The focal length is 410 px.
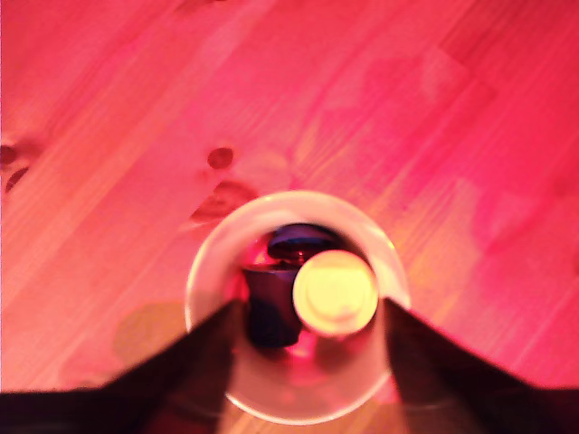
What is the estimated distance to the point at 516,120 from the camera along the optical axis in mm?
232

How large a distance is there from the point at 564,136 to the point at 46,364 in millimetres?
312

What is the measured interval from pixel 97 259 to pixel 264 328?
0.109 metres

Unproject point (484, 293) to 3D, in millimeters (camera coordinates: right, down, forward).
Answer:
(105, 41, 221)

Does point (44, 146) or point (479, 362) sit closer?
point (479, 362)

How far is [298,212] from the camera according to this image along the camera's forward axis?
17.2cm

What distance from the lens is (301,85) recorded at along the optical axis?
0.789ft

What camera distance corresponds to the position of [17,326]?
0.229 meters

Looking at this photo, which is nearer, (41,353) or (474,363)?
(474,363)

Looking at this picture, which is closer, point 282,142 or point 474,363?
point 474,363

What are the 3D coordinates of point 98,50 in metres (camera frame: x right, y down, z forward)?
(-0.115, -0.101, 0.249)

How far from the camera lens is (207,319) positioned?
11.6 centimetres

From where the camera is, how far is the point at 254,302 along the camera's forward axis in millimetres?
191

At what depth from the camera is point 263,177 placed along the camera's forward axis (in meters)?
0.234

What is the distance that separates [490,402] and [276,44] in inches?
8.82

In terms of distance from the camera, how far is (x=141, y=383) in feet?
0.273

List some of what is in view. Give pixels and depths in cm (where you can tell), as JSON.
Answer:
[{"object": "coffee cup", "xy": [204, 270], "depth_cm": 15.5}, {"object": "table", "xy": [136, 136], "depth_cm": 24.1}, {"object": "pale cream coffee capsule", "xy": [336, 292]}, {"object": "dark capsule", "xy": [271, 303], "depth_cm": 18.9}]

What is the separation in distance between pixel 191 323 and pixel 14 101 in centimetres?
19.5
